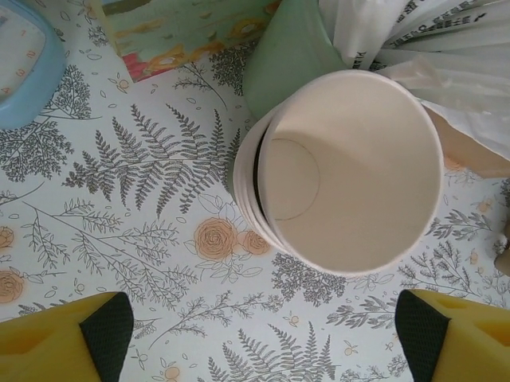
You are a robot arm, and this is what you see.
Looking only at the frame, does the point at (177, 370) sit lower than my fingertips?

yes

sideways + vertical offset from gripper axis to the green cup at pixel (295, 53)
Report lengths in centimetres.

right: 1.9, up: 6.6

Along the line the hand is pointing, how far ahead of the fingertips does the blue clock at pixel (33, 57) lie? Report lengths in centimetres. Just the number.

17.8

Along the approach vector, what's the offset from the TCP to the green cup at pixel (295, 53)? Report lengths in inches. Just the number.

5.0

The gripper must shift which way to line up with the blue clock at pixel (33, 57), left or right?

left

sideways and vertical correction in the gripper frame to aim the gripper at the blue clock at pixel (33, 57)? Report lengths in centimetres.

left: 16.9, up: 6.2

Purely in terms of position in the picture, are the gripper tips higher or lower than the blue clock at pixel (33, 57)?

lower

